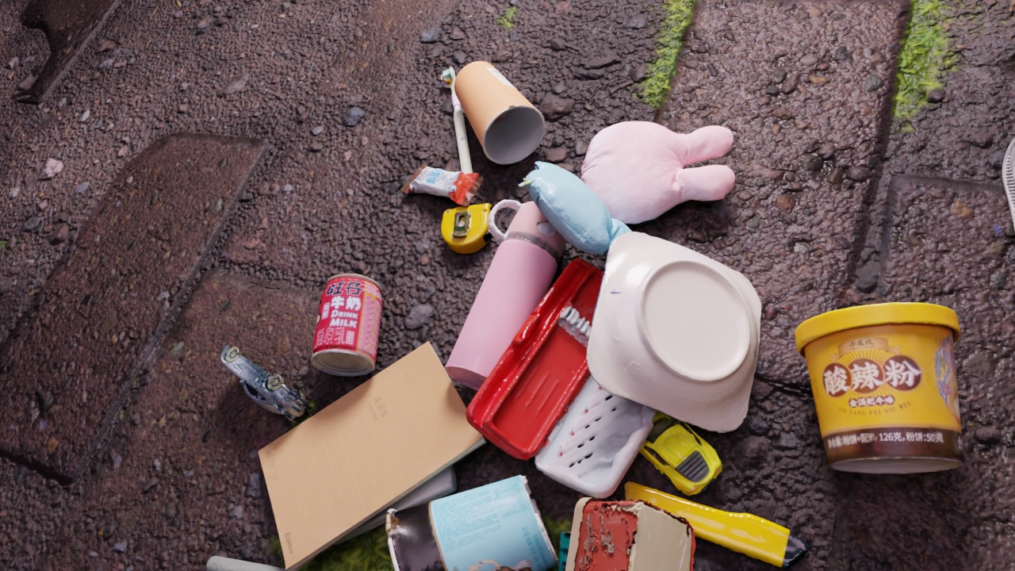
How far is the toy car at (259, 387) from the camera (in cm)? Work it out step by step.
Opposite edges: (220, 357), (305, 413)
Actual size across the line of sight ≈ 10.9 cm
Size in pixels = √((305 - 220)² + (413 - 357)²) = 102 px
Focal length ≈ 730 px
Depth = focal length · actual size / size in pixels = 730 · 10.9 / 102 = 78.0 cm
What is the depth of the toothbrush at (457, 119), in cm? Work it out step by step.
Opposite edges: (446, 68), (468, 173)
Actual size across the line of sight ≈ 13.3 cm
Size in pixels = √((468 - 446)² + (173 - 68)²) = 107 px
Depth = focal length · actual size / size in pixels = 730 · 13.3 / 107 = 90.7 cm
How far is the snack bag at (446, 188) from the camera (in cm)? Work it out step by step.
Opposite edges: (407, 181), (477, 190)
Actual size across the line of sight ≈ 8.3 cm
Size in pixels = √((477 - 407)² + (190 - 181)²) = 71 px
Depth = focal length · actual size / size in pixels = 730 · 8.3 / 71 = 85.3 cm
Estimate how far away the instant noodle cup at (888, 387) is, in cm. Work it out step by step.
Opposite edges: (880, 303), (880, 474)
Actual size across the line of sight ≈ 13.4 cm
Size in pixels = 474 - 303 = 171 px
Depth = focal length · actual size / size in pixels = 730 · 13.4 / 171 = 57.2 cm
